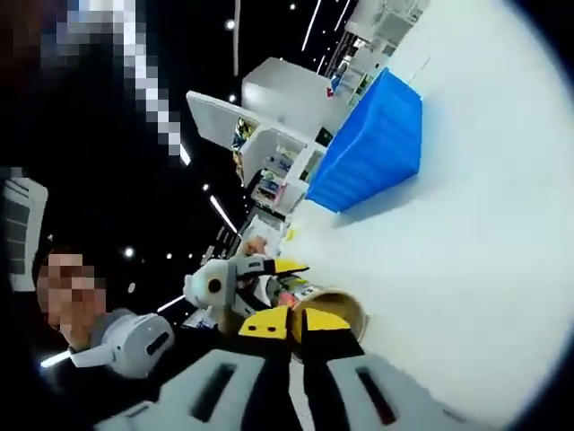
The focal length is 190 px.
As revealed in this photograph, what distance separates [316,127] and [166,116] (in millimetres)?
2199

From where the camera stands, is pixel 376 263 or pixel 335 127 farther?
pixel 335 127

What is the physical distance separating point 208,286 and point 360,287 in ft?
0.693

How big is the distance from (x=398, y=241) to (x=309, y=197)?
0.717 ft

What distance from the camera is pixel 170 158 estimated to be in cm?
257.9

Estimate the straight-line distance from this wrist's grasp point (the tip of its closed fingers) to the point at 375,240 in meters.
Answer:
0.111

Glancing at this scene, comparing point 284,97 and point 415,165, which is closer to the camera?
point 415,165

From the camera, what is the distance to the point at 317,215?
0.575 m

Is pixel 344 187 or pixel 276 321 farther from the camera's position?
pixel 344 187

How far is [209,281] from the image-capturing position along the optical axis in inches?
9.85

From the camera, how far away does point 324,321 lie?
0.284ft

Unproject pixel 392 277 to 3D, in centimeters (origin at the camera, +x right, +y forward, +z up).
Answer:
(8.2, 14.2, -5.2)

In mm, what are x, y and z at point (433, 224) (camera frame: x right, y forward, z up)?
(108, 121, -7)

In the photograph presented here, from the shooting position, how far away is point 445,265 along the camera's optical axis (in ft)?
0.306

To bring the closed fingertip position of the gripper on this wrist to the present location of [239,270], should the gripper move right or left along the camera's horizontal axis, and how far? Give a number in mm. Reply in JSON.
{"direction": "left", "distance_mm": 106}

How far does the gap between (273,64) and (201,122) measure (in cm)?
242.7

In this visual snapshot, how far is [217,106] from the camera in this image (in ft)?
4.090

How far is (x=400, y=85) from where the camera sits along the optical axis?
182 millimetres

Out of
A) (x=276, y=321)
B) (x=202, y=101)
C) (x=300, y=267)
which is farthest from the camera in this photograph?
(x=202, y=101)

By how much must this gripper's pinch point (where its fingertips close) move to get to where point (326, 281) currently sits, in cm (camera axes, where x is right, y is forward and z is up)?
(3.3, 14.4, -4.3)

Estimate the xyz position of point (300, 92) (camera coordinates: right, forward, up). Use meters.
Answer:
(0.059, 2.628, 2.038)

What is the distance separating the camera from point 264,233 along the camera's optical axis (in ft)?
4.254

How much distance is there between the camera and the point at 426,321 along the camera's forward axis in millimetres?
84

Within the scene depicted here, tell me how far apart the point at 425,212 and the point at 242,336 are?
0.531ft

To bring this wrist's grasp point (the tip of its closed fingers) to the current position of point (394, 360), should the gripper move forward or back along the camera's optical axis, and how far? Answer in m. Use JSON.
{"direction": "back", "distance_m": 0.041}

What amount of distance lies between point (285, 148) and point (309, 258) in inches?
45.92

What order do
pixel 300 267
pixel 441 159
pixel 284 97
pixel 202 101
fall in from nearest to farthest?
pixel 441 159 → pixel 300 267 → pixel 202 101 → pixel 284 97
